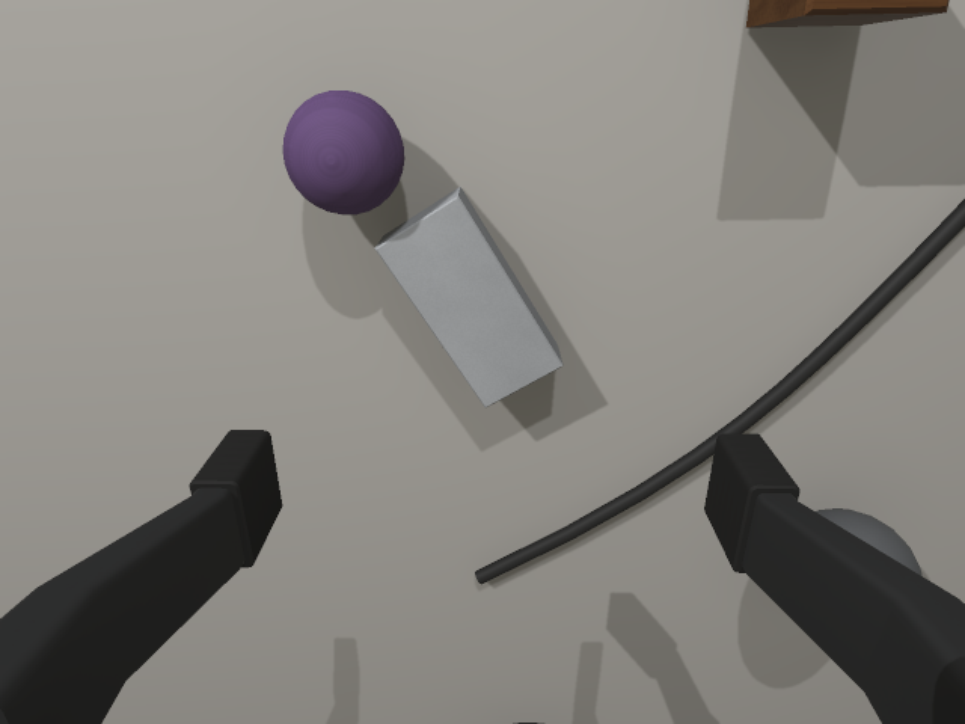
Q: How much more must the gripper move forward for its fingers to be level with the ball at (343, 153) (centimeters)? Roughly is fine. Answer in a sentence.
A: In the pointing direction, the distance still to close between the jaws and the ball at (343, 153) is 7 cm.
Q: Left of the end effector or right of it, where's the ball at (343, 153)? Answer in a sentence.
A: For alignment with the ball at (343, 153), the direction of travel is left.
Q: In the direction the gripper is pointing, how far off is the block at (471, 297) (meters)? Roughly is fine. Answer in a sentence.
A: Measured along the approach axis, the fingertips are short of the block at (471, 297) by 0.09 m.
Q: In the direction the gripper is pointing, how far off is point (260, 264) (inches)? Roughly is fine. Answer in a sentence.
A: Counting only the direction the gripper points, point (260, 264) is ahead of the jaw tips by 4 in.
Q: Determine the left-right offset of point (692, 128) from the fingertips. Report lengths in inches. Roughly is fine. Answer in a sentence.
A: Taken left-right from the claw, point (692, 128) is located 3 in to the right.
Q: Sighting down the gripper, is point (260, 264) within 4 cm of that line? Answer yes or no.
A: No.
